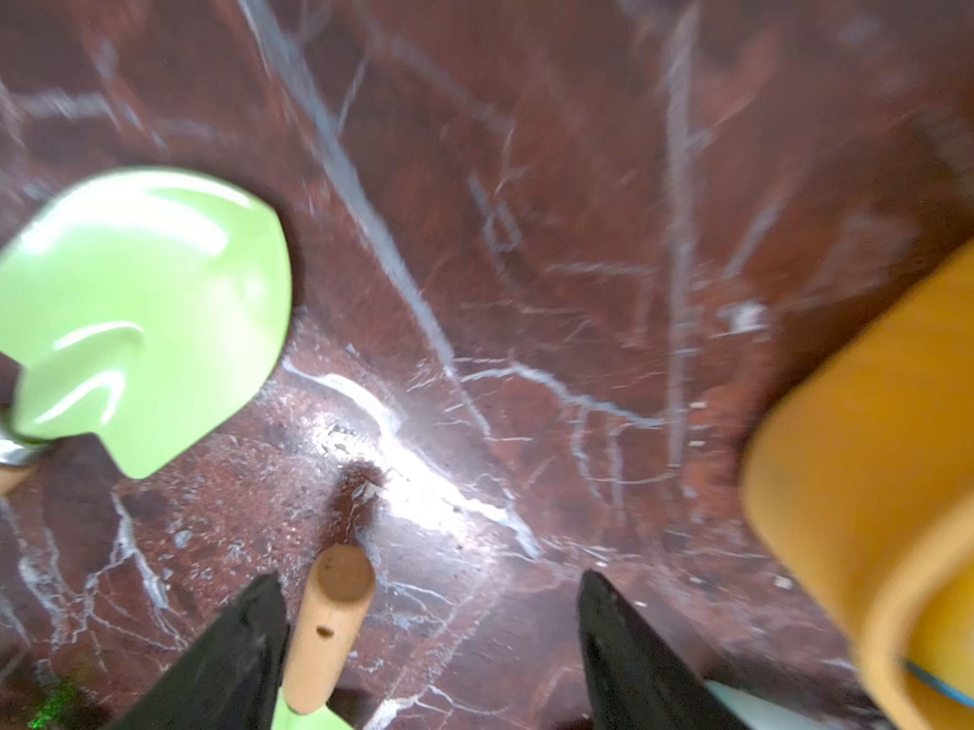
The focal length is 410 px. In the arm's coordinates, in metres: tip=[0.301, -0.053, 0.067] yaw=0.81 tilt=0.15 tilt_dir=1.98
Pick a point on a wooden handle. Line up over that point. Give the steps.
Wooden handle: pixel (339, 589)
Going straight down, the gripper lands at: (419, 447)
Error right in the image: about -0.028 m
Error up in the image: about -0.028 m
Image right, in the arm's axes = (cos(yaw), sin(yaw)) = (cos(0.81), sin(0.81)) = (0.689, 0.724)
Image up, in the arm's axes = (-sin(yaw), cos(yaw)) = (-0.724, 0.689)
Move = error right * image right + error up * image up = -0.028 * (0.689, 0.724) + (-0.028) * (-0.724, 0.689) = (0.001, -0.040) m
New position = tip + move = (0.301, -0.053) + (0.001, -0.040) = (0.302, -0.093) m
Distance to move = sqrt(0.001^2 + (-0.040)^2) = 0.040 m
Lined up already (within 0.02 m)? 0.040 >= 0.02, so no
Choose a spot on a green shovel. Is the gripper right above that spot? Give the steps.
Green shovel: pixel (136, 295)
Going straight down, the gripper lands at: (419, 447)
Error right in the image: about -0.090 m
Error up in the image: about 0.057 m
Image right, in the arm's axes = (cos(yaw), sin(yaw)) = (cos(0.81), sin(0.81)) = (0.689, 0.724)
Image up, in the arm's axes = (-sin(yaw), cos(yaw)) = (-0.724, 0.689)
Move = error right * image right + error up * image up = -0.090 * (0.689, 0.724) + 0.057 * (-0.724, 0.689) = (-0.103, -0.026) m
New position = tip + move = (0.301, -0.053) + (-0.103, -0.026) = (0.198, -0.079) m
Distance to move = sqrt((-0.103)^2 + (-0.026)^2) = 0.106 m
Lined up (within 0.02 m)? 0.106 >= 0.02, so no
